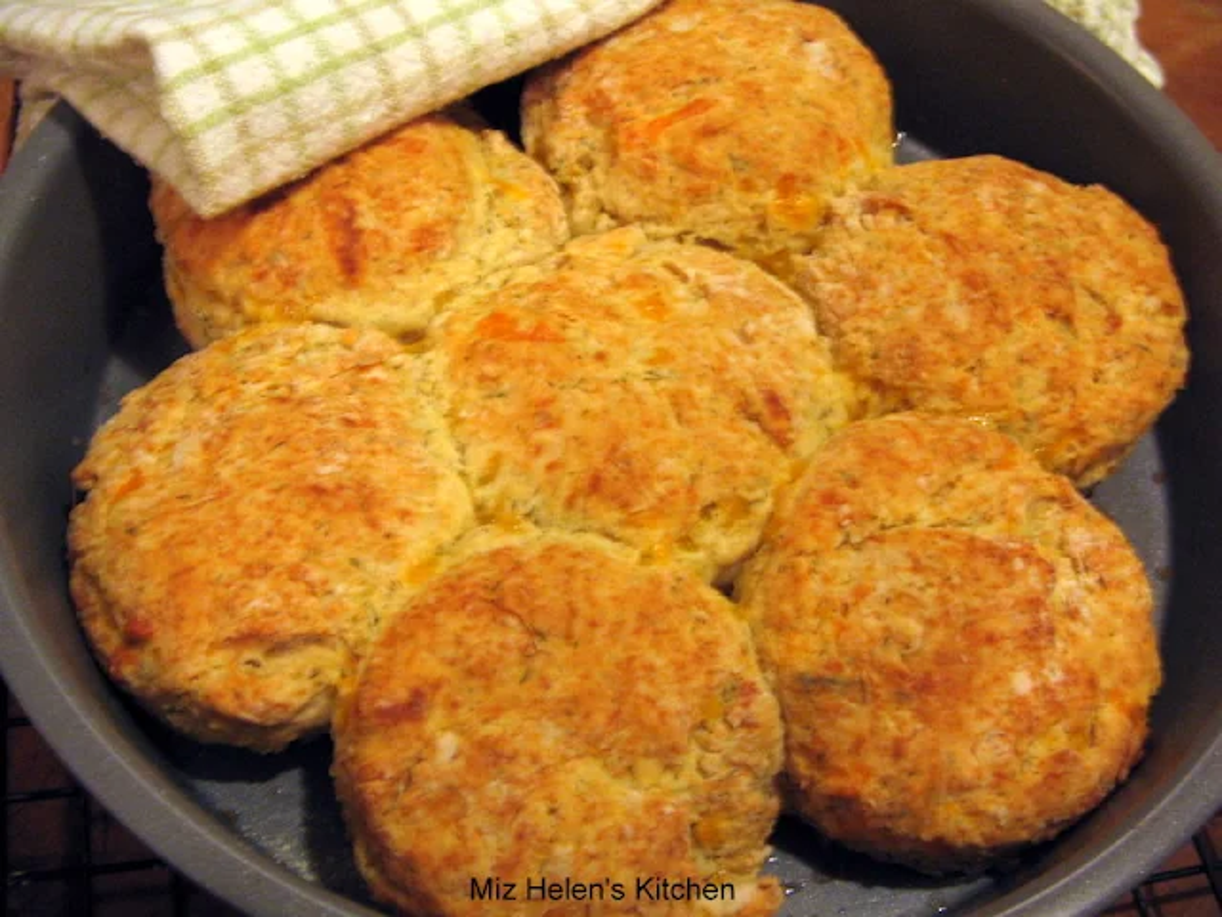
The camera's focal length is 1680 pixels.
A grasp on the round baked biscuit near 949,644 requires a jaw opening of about 7 cm.
